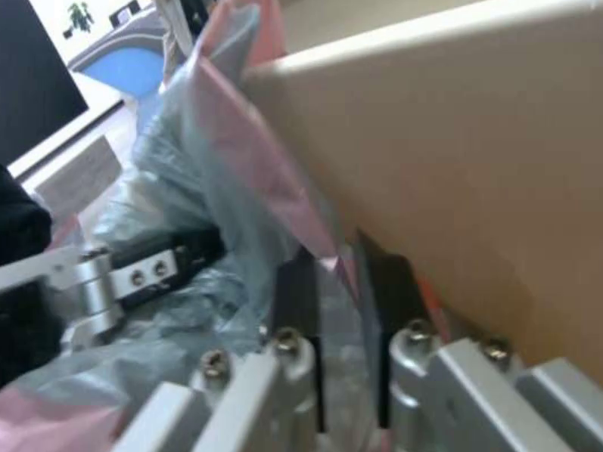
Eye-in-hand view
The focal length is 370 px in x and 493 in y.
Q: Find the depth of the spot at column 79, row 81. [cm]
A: The depth is 470.1 centimeters.
